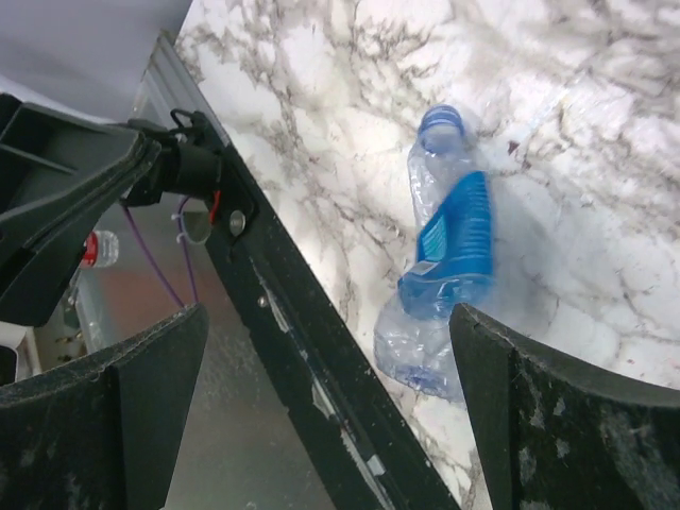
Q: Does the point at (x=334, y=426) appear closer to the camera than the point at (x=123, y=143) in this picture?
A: No
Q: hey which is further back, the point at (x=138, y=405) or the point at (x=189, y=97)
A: point at (x=189, y=97)
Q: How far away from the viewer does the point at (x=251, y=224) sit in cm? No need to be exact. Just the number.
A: 49
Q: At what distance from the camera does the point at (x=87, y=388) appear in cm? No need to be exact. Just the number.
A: 8
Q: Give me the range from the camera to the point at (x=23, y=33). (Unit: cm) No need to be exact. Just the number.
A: 56
